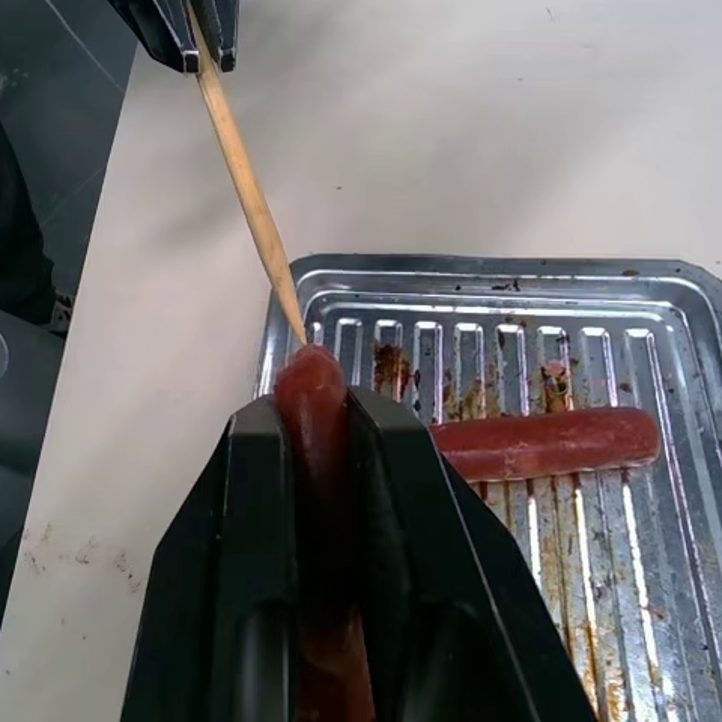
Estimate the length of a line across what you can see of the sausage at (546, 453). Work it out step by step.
Actual size: about 1.6 cm
Endpoints: (543, 416), (549, 474)
Apparent size = sqrt((549 - 543)^2 + (474 - 416)^2) = 58 px
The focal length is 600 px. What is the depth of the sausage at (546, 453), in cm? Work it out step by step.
Distance from the camera = focal length * actual size / apparent size = 600 * 1.6 / 58 = 16.6 cm
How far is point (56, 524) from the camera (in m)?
0.181
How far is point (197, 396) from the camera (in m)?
0.196
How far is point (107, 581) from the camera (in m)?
0.172
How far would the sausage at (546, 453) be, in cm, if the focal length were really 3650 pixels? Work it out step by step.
Distance from the camera = focal length * actual size / apparent size = 3650 * 1.6 / 58 = 100.7 cm
